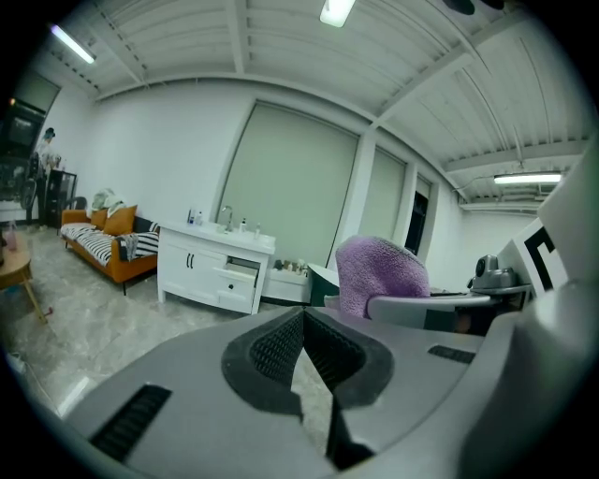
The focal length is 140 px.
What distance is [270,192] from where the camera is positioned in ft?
5.373

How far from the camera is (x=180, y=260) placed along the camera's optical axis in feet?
3.098

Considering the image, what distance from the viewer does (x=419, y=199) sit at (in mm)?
2265

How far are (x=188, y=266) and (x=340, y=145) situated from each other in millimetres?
2260

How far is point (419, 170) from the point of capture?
2016mm

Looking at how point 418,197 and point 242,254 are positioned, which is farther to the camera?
point 418,197

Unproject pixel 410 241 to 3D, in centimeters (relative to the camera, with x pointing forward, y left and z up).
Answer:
(233.9, -211.1, -7.1)

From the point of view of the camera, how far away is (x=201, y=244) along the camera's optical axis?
0.973 metres

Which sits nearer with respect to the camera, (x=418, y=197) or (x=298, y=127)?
(x=298, y=127)

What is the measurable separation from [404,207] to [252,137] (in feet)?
8.039

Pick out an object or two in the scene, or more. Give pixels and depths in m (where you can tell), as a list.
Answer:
- orange sofa (104,245)
- white sink vanity (201,268): 0.993 m

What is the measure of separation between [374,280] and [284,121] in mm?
2158

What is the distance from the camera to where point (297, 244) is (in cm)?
178.2

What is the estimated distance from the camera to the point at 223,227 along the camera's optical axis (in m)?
1.316

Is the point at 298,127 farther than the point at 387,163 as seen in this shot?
No

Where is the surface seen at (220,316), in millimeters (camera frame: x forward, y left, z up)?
(1124, 758, -740)

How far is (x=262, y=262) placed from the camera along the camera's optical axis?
3.573ft

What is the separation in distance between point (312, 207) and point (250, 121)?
1410 millimetres
